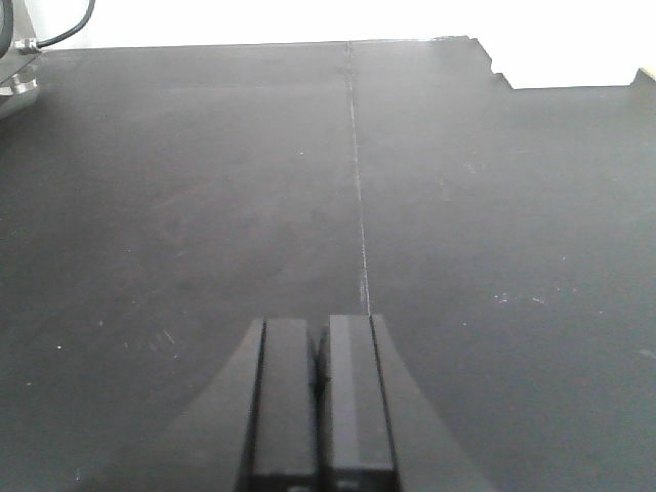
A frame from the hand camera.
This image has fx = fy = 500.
Question: At what distance from the camera does the spot at pixel (527, 199) appear?
Answer: About 39.4 cm from the camera.

Question: Say whether the spot at pixel (29, 94) sits closer to the lens than the spot at pixel (213, 242) does.
Answer: Nope

Question: Depth estimate for the spot at pixel (292, 335), please.
Answer: 10.3 cm from the camera.

Question: Could you estimate how far the spot at pixel (47, 249) is from the camera?
Answer: Estimated at 37.2 cm.

